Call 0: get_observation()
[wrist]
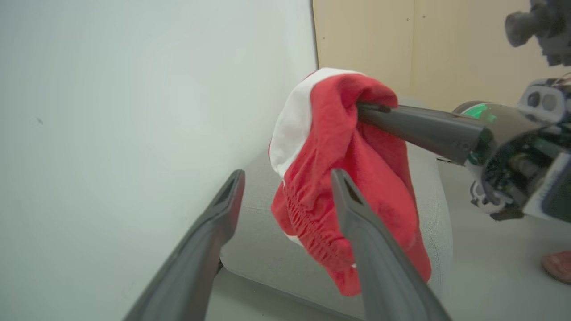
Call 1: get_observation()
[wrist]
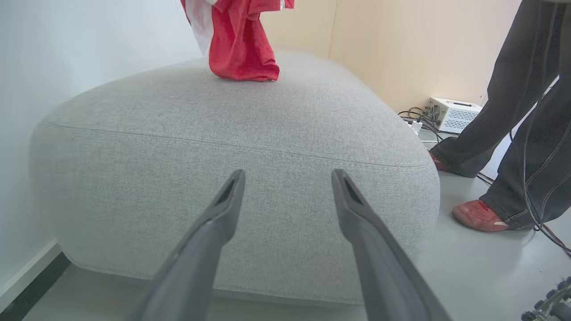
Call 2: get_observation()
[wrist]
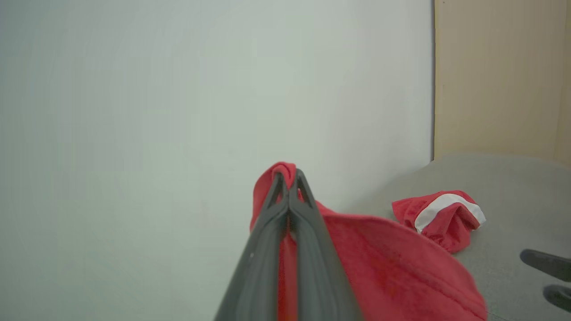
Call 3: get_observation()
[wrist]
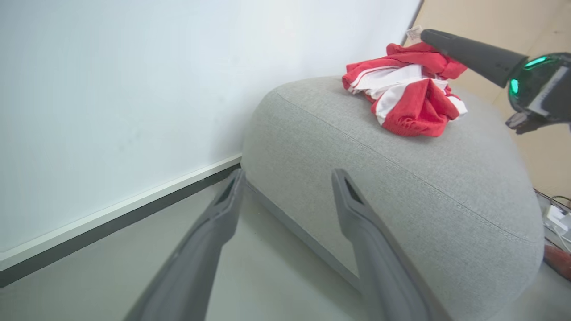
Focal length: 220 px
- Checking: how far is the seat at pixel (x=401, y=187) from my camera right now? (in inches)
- The seat at pixel (x=401, y=187) sits about 12.4in away.
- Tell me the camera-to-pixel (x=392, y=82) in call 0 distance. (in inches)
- I'd estimate 46.8in.
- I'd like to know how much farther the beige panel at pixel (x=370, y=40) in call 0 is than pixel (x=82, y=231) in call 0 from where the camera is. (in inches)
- Looks like 29.0in.
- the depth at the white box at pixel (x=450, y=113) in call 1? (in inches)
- About 49.9in from the camera.
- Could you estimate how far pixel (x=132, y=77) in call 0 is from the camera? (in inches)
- 17.8in, roughly.
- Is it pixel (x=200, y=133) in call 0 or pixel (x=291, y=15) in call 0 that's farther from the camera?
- Pixel (x=291, y=15) in call 0 sits farther back.
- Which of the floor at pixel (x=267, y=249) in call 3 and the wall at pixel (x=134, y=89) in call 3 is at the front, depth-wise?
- The wall is nearer the lens.
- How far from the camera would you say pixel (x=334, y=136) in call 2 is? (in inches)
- 29.5in from the camera.
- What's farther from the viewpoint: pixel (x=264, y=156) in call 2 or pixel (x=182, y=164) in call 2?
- Pixel (x=264, y=156) in call 2 is the more distant one.
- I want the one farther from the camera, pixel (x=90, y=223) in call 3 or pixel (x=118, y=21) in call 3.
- Pixel (x=90, y=223) in call 3 is the farther one.
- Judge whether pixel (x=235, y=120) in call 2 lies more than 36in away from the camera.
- no
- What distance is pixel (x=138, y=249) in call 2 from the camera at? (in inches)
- It's 15.4in away.
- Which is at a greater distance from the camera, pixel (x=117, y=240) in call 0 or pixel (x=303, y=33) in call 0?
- Pixel (x=303, y=33) in call 0, I'd say.
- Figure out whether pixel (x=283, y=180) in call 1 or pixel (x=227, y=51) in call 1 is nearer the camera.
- pixel (x=283, y=180) in call 1
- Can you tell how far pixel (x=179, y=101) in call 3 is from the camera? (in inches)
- 15.7in from the camera.
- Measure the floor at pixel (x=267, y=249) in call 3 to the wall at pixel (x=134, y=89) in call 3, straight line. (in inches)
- It's about 15.5in.
